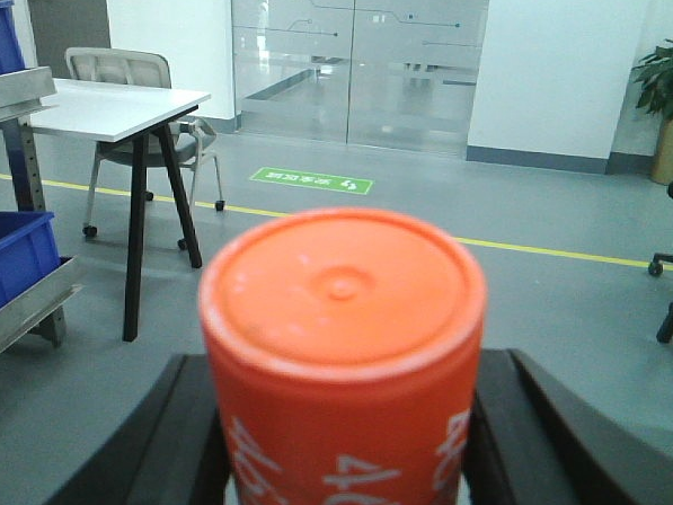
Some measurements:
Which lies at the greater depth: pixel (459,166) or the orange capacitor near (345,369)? Pixel (459,166) is further.
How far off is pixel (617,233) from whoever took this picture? 2.91 meters from the camera.
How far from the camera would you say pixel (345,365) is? Depth: 0.07 meters.
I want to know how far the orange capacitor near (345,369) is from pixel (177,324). Somewhere around 2.03 meters.
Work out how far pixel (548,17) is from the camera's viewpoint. 3.50 meters from the camera.
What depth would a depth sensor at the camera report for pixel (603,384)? Close to 1.81 meters.
